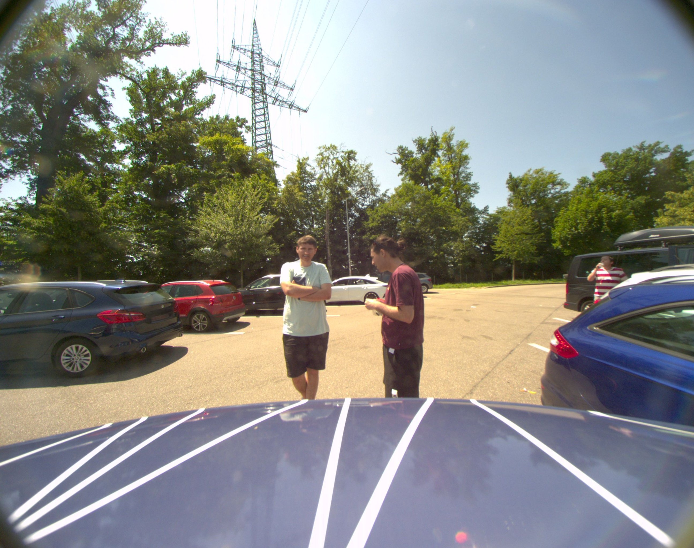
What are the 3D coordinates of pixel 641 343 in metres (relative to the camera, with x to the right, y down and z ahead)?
(1.68, 0.38, 1.40)

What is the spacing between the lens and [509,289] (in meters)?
19.9

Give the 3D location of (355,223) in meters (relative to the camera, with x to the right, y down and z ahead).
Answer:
(0.84, -6.45, 29.46)

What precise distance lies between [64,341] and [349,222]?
2759cm

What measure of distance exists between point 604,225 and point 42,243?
4054cm

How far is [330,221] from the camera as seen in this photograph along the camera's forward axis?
94.1 feet

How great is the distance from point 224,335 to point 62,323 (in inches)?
137

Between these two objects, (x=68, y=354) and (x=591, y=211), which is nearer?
(x=68, y=354)

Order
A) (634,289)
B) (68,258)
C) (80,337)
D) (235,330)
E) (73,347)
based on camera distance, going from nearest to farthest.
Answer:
1. (634,289)
2. (80,337)
3. (73,347)
4. (235,330)
5. (68,258)

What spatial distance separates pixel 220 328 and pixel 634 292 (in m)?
9.56

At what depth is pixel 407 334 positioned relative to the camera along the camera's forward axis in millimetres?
1665

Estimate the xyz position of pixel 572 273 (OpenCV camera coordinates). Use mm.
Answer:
(6407, -85, 6978)

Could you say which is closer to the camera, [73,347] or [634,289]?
[634,289]

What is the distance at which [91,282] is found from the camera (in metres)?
17.1

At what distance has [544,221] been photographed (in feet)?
115

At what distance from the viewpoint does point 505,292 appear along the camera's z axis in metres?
17.2

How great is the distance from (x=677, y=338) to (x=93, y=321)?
6367 mm

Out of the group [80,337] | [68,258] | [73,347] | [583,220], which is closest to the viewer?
[80,337]

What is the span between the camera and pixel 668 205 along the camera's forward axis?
48.3 feet

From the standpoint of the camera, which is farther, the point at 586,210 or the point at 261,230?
the point at 586,210

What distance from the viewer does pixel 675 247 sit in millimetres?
5217

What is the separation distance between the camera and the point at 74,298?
4.07 m

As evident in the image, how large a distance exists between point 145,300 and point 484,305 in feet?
41.0
